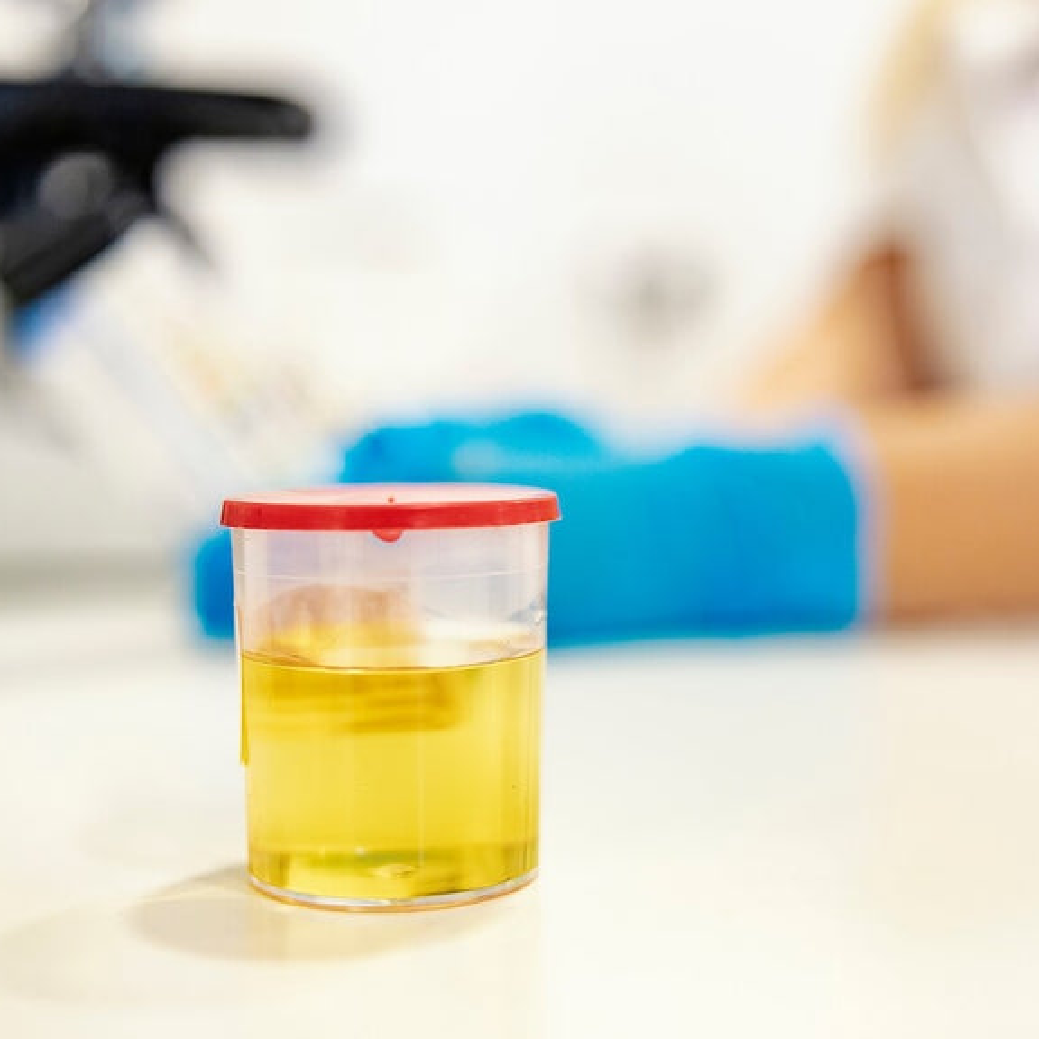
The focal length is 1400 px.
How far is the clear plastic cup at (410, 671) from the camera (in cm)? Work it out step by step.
Edges: (388, 484), (388, 908)
Actual size ≈ 9.2 cm
Apparent size = 908 − 484 = 424 px
Depth = focal length × actual size ÷ apparent size = 1400 × 9.2 ÷ 424 = 30.4 cm
